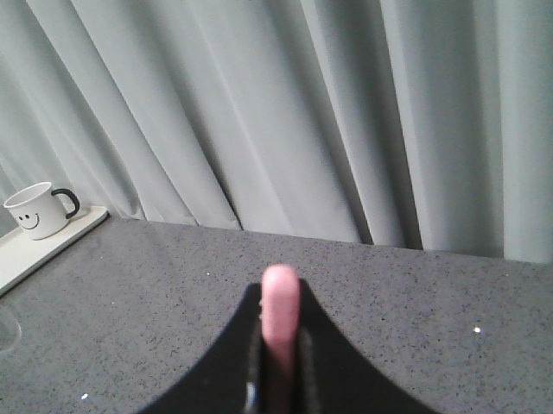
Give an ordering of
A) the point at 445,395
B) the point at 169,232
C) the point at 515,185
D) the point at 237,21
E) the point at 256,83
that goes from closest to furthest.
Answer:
the point at 445,395 → the point at 515,185 → the point at 237,21 → the point at 256,83 → the point at 169,232

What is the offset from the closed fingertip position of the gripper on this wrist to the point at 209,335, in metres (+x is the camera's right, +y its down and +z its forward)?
(-0.075, 0.124, 0.362)

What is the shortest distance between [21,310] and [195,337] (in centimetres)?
34.6

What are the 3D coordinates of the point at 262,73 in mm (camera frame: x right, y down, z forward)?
(-13, -135, 467)

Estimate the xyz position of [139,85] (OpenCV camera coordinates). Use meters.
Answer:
(-0.177, -0.147, 0.565)

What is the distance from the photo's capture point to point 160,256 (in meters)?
0.664

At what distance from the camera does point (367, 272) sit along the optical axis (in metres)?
0.489

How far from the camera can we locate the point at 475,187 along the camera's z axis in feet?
1.503

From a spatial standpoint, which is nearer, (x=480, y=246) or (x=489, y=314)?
(x=489, y=314)

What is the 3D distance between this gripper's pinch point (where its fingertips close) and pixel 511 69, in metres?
0.326

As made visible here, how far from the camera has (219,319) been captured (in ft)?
1.627

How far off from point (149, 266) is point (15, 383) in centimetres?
21.6

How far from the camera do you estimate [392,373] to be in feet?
1.209

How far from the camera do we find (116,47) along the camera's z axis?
544 millimetres

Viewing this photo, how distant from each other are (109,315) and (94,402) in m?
0.142

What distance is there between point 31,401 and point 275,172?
1.242ft

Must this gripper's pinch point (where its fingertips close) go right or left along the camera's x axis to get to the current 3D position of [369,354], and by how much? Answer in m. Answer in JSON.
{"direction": "right", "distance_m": 0.085}

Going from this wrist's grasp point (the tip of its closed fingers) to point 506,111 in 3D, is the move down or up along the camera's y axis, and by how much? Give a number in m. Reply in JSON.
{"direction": "up", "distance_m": 0.106}

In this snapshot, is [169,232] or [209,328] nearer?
[209,328]

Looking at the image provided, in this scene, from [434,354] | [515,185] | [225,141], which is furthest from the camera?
[225,141]

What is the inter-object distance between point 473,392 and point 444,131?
23.9 centimetres

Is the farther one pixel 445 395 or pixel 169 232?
pixel 169 232

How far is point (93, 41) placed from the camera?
56.0 cm

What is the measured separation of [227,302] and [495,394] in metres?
0.297

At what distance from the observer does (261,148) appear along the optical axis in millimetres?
528

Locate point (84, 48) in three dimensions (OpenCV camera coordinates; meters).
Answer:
(-0.261, -0.205, 0.591)

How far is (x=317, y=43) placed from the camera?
0.420 meters
